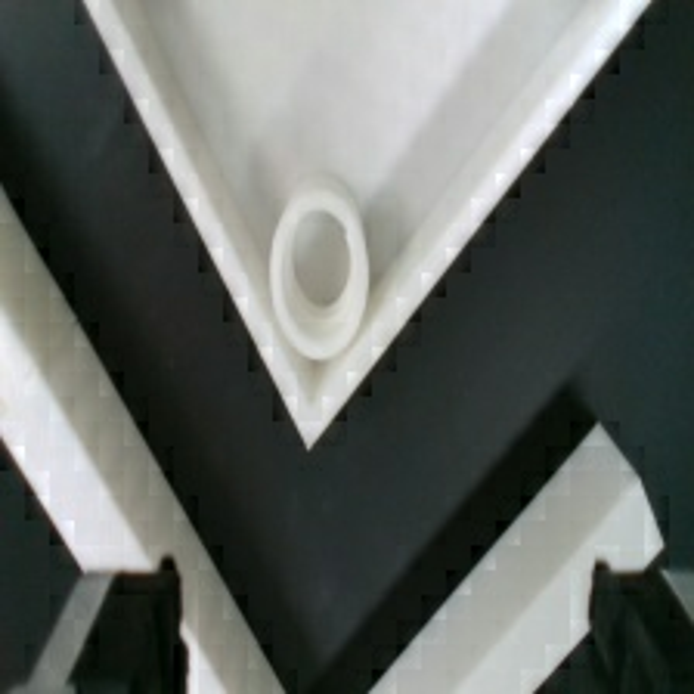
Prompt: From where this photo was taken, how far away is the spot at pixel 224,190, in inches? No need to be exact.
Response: 7in

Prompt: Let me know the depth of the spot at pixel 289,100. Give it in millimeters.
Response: 173mm

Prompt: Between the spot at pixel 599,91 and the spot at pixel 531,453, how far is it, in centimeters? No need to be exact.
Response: 8cm

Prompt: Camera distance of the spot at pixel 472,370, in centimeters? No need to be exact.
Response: 20cm

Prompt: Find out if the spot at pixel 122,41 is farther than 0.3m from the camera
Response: no

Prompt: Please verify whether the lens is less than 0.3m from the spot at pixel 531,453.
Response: yes

